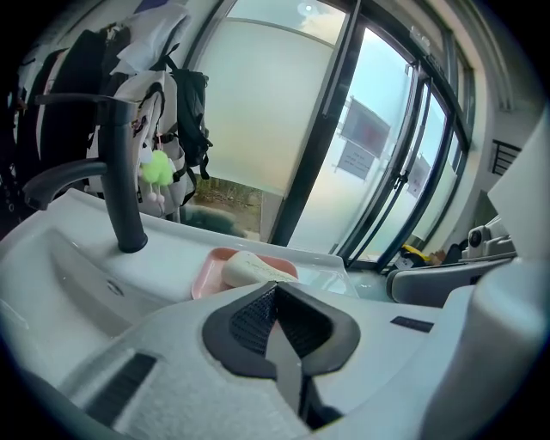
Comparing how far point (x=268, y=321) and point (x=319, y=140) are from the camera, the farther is point (x=319, y=140).
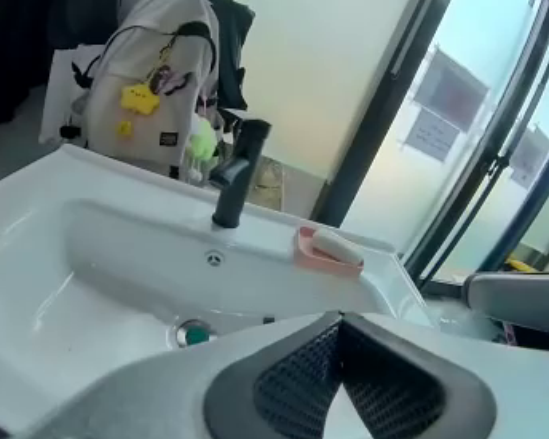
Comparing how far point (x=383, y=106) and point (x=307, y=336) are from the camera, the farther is point (x=383, y=106).
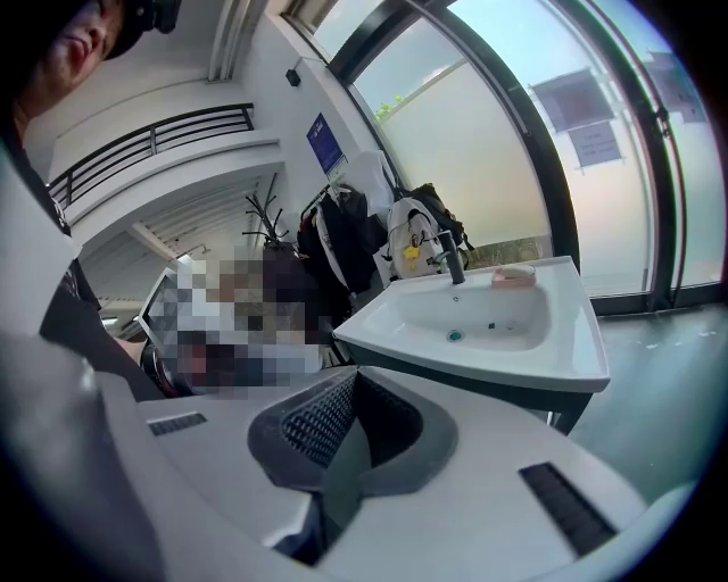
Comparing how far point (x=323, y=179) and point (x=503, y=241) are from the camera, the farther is point (x=323, y=179).
